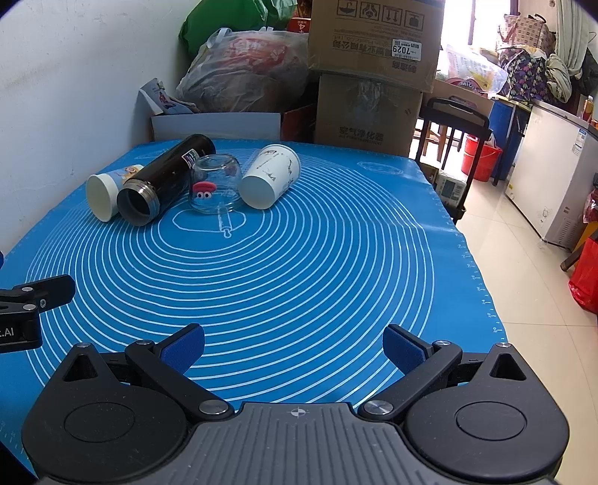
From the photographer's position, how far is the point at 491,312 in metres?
0.24

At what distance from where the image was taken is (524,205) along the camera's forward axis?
4.779 feet

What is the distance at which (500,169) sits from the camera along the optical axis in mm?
1764

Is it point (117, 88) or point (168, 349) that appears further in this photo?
point (117, 88)

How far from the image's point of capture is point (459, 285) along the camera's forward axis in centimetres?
26.8

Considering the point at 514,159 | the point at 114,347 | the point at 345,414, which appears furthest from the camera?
the point at 514,159

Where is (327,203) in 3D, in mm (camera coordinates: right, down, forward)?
(38, -79, 377)

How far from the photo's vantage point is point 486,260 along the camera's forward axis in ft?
3.53

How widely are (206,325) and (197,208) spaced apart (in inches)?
7.18

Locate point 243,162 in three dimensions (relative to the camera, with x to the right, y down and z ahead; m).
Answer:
(-0.102, -0.181, 0.479)

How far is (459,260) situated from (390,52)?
1.351 feet

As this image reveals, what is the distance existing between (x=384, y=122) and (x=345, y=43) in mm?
215

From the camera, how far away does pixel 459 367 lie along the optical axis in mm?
81

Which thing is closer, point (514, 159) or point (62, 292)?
point (62, 292)

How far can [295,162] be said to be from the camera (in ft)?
1.20

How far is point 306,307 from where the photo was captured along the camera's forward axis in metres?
0.24

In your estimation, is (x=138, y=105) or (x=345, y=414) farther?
(x=138, y=105)

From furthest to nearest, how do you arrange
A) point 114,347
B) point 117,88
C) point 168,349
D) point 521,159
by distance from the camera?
point 521,159 > point 117,88 > point 114,347 > point 168,349

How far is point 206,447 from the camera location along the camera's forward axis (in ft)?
0.14

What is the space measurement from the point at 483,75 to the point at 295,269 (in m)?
0.74

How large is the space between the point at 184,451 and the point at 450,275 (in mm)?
305

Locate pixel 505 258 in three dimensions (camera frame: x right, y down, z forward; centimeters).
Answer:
(101.5, -1.6, 110.4)

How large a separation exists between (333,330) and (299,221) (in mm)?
159
